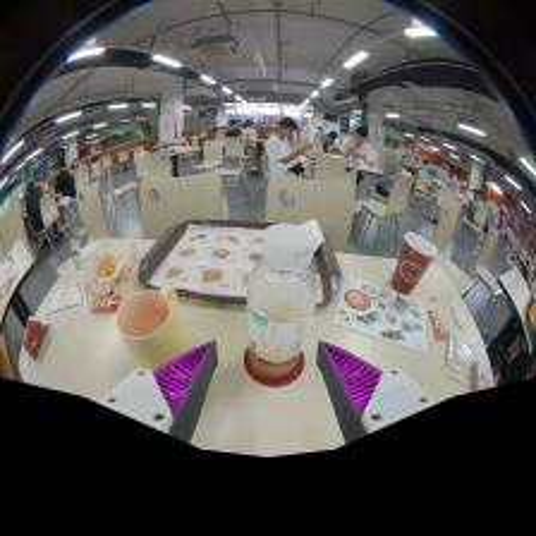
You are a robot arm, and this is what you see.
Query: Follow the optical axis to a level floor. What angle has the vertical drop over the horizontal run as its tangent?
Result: Around 39 degrees.
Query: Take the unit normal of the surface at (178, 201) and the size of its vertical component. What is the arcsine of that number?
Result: Around 14 degrees.
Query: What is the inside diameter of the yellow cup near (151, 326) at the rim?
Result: Around 80 millimeters.
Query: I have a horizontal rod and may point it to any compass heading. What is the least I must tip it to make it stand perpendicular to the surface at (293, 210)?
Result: Around 15 degrees.
